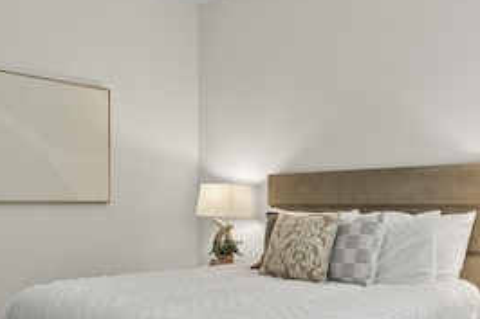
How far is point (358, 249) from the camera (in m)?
2.756
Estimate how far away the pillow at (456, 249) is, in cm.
284.6
